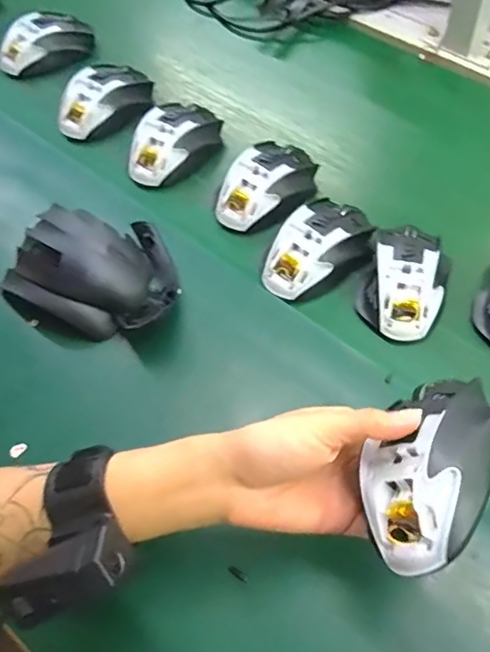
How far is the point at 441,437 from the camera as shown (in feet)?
0.885

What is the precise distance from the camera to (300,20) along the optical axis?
27.02 inches

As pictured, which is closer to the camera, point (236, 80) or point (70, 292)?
point (70, 292)

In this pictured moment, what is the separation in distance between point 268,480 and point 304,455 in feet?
0.075

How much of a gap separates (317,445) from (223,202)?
0.305 m

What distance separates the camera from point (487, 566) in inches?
13.10

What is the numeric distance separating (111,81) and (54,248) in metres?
0.251

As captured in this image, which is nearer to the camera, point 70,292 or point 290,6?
point 70,292

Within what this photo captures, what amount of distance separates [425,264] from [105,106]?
0.385 meters

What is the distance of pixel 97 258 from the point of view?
457mm

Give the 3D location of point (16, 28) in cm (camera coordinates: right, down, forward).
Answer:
(-25.8, -34.2, 68.0)

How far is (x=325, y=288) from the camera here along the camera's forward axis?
0.472 m

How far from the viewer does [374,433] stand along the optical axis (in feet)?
0.918

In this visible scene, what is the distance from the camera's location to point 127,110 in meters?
0.622

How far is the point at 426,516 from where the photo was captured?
0.841ft

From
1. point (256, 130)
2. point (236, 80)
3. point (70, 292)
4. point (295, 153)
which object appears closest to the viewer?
point (70, 292)

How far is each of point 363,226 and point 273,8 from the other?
37.4cm

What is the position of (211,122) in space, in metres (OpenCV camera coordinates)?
(-0.031, -0.211, 0.587)

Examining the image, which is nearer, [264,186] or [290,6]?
[264,186]

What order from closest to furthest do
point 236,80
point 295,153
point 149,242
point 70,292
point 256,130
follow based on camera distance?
point 70,292 < point 149,242 < point 295,153 < point 256,130 < point 236,80

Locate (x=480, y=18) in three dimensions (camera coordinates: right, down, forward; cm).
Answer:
(26.8, -34.6, 60.3)

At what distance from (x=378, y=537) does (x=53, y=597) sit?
0.165 m

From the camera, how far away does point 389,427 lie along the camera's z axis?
278 mm
